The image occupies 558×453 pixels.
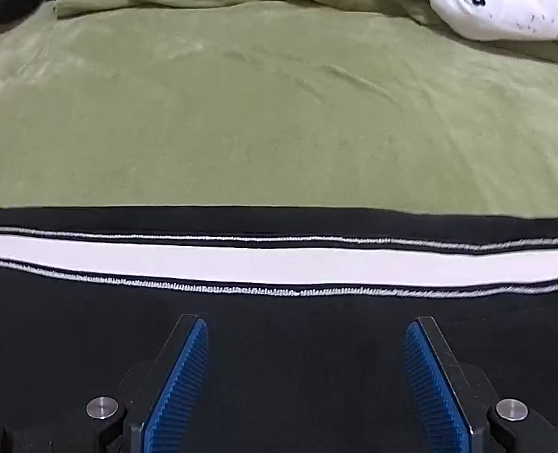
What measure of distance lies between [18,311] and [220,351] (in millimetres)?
149

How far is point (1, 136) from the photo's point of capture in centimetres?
45.2

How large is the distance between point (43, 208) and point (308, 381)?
258 millimetres

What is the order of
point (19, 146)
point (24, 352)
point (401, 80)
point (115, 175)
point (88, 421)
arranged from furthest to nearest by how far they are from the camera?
point (401, 80)
point (19, 146)
point (115, 175)
point (24, 352)
point (88, 421)

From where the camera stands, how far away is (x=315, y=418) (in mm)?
218

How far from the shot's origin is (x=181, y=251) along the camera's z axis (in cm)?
29.8

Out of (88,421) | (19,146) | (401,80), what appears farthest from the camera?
(401,80)

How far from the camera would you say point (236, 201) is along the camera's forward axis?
1.164ft

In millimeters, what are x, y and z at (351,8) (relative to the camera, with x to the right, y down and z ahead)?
(121, -374, 662)

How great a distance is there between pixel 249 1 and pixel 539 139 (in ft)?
1.79

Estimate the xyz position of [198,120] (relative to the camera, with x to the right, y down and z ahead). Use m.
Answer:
(-0.086, -0.111, 0.441)

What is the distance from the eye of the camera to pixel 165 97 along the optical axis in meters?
0.48

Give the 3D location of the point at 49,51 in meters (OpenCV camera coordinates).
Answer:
(-0.404, -0.298, 0.626)

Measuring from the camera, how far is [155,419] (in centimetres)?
7.7

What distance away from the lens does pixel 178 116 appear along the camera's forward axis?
0.45 m

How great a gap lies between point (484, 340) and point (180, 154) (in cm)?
31.0

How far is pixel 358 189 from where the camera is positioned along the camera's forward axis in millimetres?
363

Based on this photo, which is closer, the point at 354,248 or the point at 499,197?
the point at 354,248

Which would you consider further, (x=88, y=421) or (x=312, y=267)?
(x=312, y=267)

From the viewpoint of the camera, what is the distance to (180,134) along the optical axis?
425mm

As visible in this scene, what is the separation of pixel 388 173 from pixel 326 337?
18.1 centimetres

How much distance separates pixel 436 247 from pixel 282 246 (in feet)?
0.36

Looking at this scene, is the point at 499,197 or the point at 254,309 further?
the point at 499,197
